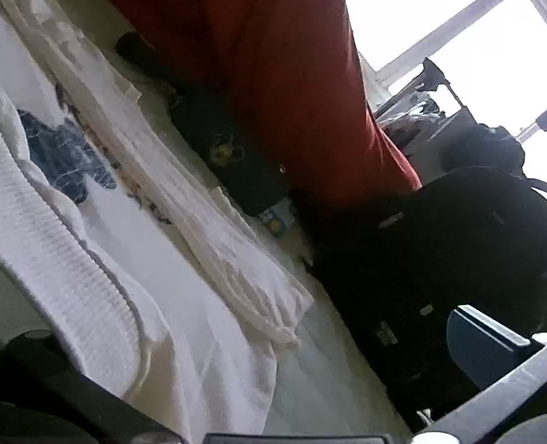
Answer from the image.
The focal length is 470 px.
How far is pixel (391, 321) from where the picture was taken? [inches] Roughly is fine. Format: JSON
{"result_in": 28}

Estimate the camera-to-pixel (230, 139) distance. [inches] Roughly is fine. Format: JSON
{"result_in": 26}

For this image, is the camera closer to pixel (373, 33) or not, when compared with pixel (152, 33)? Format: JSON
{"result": false}

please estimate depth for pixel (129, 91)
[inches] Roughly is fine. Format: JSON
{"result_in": 20}

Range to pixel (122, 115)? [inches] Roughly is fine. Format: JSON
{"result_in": 17}

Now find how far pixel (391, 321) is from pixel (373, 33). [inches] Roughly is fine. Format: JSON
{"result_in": 88}

